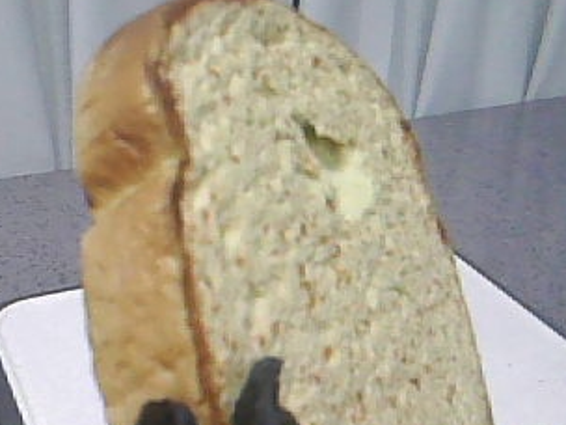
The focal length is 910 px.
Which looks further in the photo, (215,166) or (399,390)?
(399,390)

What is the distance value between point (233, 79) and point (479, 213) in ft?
1.849

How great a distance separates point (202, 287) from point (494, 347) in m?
0.423

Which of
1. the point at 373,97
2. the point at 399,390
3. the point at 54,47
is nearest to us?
the point at 399,390

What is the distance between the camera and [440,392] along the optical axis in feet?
0.636

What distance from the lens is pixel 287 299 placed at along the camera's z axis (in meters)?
0.144

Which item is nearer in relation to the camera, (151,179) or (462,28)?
(151,179)

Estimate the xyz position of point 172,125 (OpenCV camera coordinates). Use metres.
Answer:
(-0.015, -0.012, 0.127)

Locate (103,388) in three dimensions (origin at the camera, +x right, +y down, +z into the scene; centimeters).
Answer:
(-2.5, 2.5, 12.6)

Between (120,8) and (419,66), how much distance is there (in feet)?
0.957

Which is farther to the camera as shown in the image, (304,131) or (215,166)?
(304,131)

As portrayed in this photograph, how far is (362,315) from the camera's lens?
0.168 metres

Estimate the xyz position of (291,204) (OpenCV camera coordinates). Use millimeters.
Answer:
(1, -1, 153)

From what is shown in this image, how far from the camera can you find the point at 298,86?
0.548 ft

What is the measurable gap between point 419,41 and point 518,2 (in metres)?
0.106

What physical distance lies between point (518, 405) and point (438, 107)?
0.439 metres

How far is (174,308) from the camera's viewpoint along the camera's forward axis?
0.396 feet

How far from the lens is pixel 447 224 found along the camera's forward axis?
2.190ft

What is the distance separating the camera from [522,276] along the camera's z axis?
609 mm

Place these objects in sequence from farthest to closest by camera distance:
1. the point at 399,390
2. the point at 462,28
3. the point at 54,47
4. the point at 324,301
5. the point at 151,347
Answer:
the point at 462,28 → the point at 54,47 → the point at 399,390 → the point at 324,301 → the point at 151,347

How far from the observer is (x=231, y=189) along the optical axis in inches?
5.39

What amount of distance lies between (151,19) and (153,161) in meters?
0.024

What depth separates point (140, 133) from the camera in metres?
0.128
